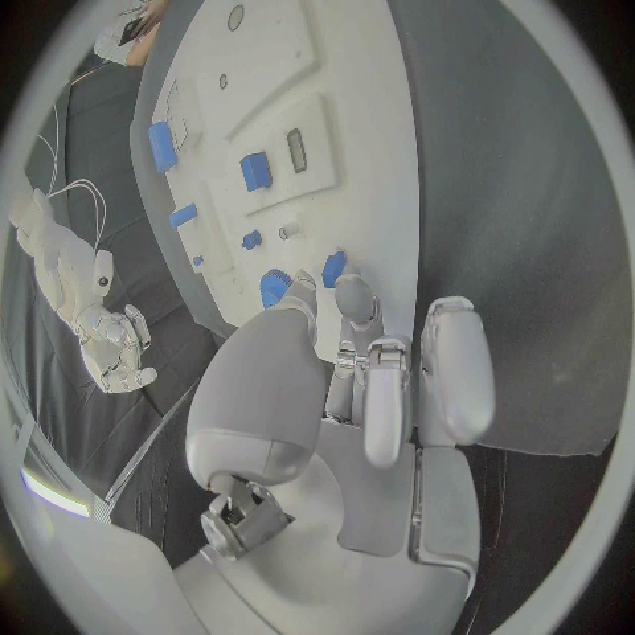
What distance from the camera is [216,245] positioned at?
0.714ft

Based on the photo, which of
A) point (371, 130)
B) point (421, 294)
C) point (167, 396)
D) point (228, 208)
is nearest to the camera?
point (371, 130)

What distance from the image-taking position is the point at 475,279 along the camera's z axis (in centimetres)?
9.6

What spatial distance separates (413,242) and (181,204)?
354mm

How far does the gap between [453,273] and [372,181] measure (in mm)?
74

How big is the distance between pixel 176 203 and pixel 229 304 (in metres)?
0.20

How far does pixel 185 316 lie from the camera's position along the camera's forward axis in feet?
3.37

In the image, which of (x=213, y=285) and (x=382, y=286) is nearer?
(x=382, y=286)

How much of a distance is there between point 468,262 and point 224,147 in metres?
0.23

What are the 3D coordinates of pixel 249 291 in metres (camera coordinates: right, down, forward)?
(-0.109, -0.035, 0.263)

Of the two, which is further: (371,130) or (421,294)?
(421,294)

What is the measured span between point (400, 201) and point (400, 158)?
0.02 metres

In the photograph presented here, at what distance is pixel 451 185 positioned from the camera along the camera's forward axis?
79 millimetres

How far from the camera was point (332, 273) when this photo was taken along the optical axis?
0.13 m

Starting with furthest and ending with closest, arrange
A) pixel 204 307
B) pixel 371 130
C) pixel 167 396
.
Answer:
pixel 167 396 > pixel 204 307 > pixel 371 130

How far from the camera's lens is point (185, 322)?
1034mm

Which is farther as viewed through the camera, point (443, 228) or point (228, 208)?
point (228, 208)

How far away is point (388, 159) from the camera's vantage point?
8.7cm

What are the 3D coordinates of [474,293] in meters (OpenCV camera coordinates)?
(0.110, -0.016, 0.100)

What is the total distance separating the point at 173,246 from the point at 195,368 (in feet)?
3.18

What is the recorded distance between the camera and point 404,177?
0.288ft

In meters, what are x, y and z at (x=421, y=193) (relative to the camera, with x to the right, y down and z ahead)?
(0.064, -0.064, 0.092)

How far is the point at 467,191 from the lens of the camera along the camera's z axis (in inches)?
2.94
